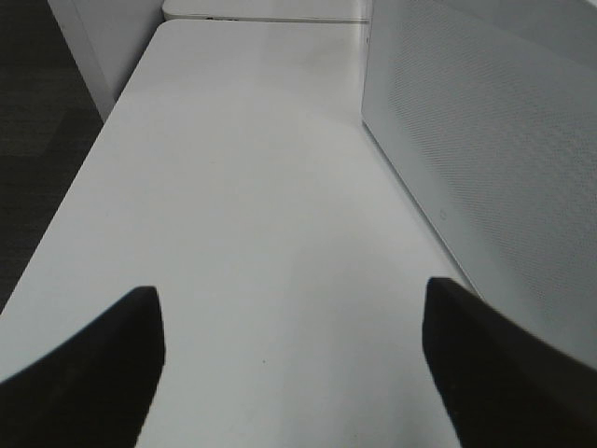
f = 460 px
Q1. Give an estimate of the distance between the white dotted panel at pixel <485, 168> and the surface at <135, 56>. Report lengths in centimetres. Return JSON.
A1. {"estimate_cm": 57.2}

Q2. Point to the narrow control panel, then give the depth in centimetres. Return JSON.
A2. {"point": null, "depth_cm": null}

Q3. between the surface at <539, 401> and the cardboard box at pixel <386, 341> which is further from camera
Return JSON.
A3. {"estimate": null}

